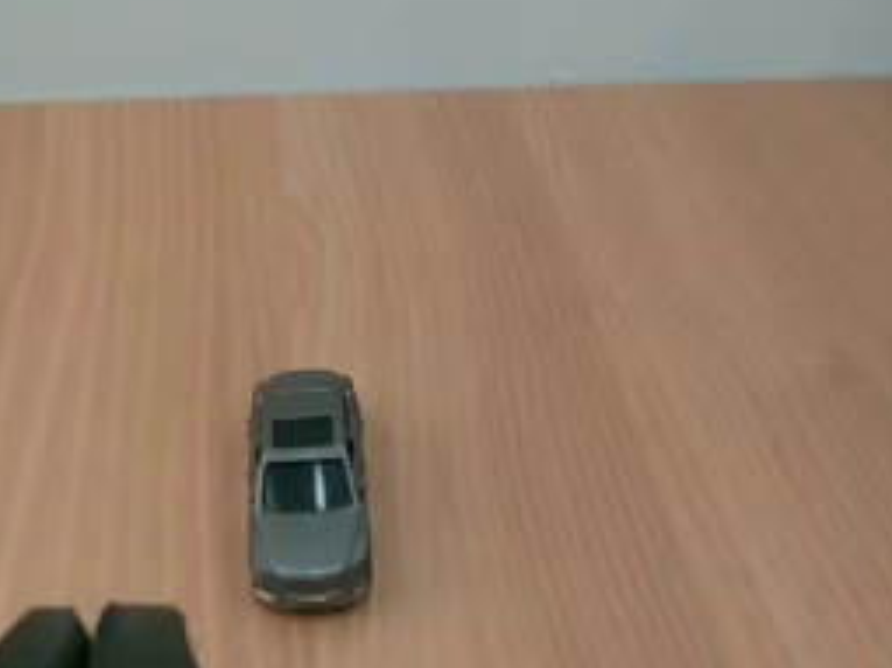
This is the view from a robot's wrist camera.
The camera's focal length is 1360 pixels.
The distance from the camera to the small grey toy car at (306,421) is 11.9 in.
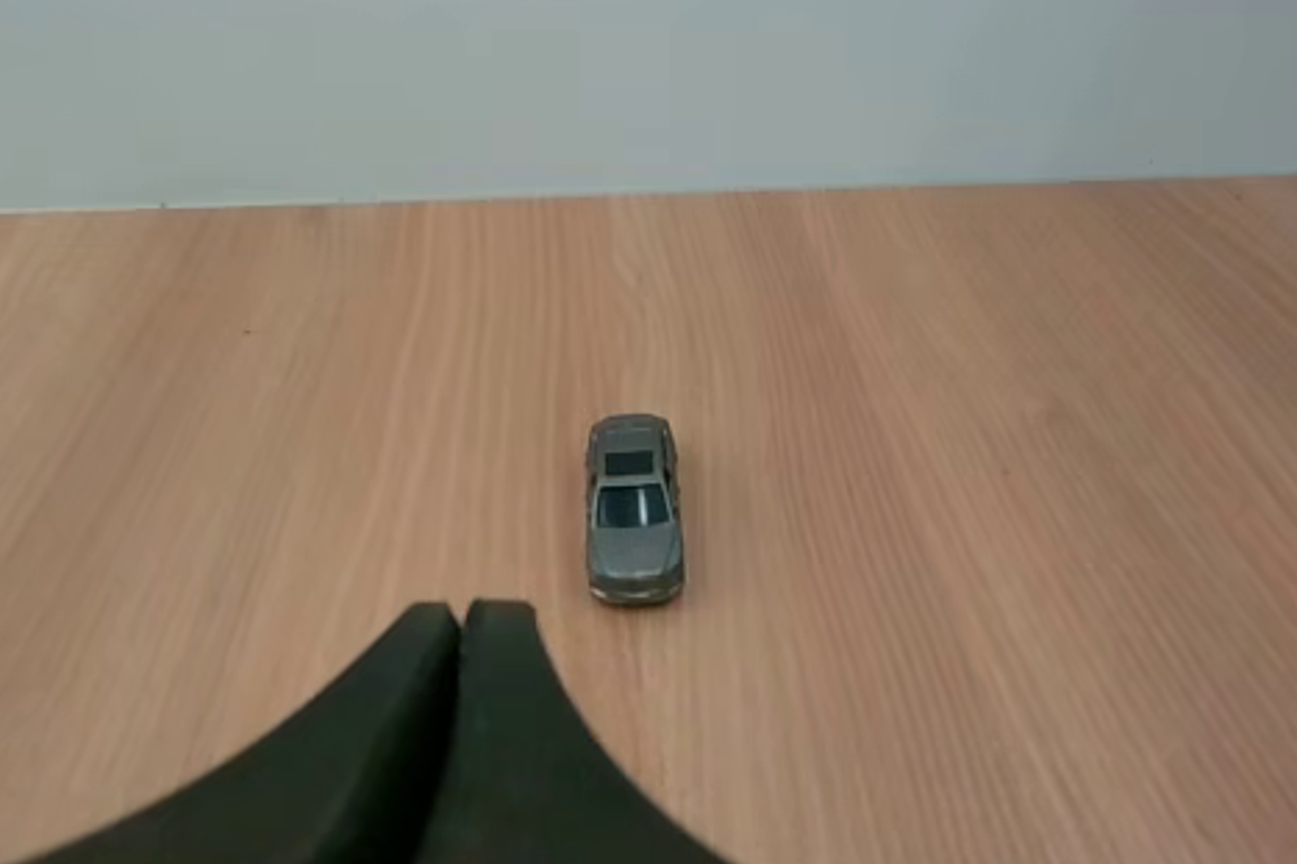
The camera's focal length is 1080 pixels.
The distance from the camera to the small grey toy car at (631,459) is 11.8 in.
